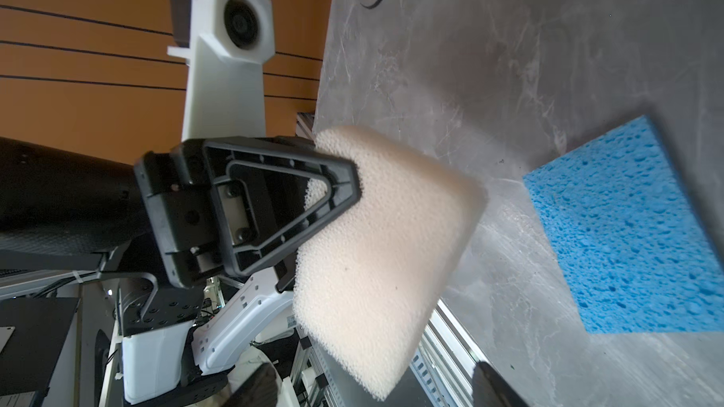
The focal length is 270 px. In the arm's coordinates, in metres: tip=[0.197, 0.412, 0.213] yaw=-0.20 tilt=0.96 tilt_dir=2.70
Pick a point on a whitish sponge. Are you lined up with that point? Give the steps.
Whitish sponge: at (384, 257)
Spot straight below the gripper: (569, 255)
Gap right in the picture ≈ -0.017 m
Gap up in the picture ≈ 0.032 m
Picture right, in the arm's axes = (cos(yaw), sin(yaw)) = (cos(-0.20), sin(-0.20)) = (0.980, -0.199)
Picture up, in the arm's axes = (-sin(yaw), cos(yaw)) = (0.199, 0.980)
Move = gap right * picture right + gap up * picture up = -0.017 * (0.980, -0.199) + 0.032 * (0.199, 0.980) = (-0.010, 0.035) m
Target = tip + move = (0.197, 0.412) + (-0.010, 0.035) = (0.187, 0.447) m
Distance to move = sqrt((-0.010)^2 + 0.035^2) = 0.036 m
Lined up (within 0.02 m)? 0.036 >= 0.02, so no
